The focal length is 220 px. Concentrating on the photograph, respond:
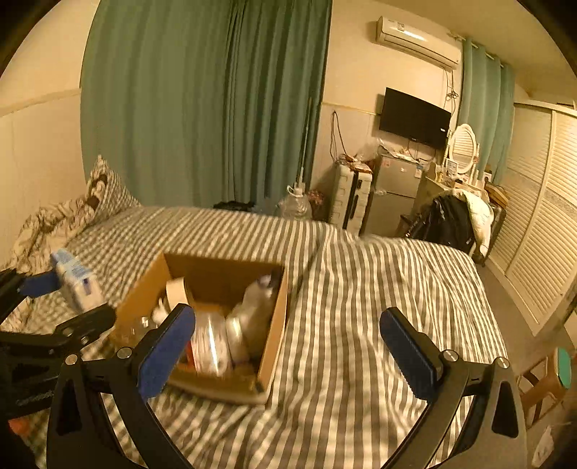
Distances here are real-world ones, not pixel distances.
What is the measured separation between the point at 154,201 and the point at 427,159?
237.1 cm

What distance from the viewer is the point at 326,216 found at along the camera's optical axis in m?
2.003

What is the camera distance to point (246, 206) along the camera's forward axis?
230.9cm

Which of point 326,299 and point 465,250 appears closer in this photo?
point 326,299

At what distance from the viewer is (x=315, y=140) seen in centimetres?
195.1

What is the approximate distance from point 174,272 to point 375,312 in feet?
1.188

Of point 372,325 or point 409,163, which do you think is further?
point 409,163

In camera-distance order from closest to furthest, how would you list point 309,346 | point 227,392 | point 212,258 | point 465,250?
1. point 227,392
2. point 309,346
3. point 212,258
4. point 465,250

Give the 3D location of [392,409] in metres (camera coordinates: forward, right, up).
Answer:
(0.180, 0.120, -0.193)

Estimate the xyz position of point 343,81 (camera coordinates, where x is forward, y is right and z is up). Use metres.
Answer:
(1.633, 0.523, 1.494)

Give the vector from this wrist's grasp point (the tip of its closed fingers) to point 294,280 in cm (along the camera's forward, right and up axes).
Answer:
(29.0, 1.2, -3.6)

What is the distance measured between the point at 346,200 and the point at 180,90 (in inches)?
59.16

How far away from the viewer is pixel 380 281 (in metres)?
0.392

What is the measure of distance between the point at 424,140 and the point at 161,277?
230.1 centimetres

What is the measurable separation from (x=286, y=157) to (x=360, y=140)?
0.754 metres

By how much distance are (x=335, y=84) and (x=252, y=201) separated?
1.492m

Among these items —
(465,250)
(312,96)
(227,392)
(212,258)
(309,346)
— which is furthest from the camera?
(312,96)

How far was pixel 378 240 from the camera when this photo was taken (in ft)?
1.592

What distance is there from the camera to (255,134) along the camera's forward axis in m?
2.023

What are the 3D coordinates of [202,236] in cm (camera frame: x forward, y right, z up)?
(53.3, -21.4, 1.3)

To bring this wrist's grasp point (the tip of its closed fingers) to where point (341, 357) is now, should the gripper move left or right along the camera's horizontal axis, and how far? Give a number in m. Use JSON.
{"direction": "right", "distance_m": 0.077}

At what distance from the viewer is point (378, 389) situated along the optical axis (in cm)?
20.0

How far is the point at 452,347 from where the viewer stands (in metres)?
0.297

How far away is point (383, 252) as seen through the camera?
0.426 metres

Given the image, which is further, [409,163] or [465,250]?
[409,163]

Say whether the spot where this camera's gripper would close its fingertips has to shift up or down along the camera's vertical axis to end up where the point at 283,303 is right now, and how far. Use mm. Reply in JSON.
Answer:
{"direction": "down", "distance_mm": 48}

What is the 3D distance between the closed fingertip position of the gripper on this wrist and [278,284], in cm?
18.0
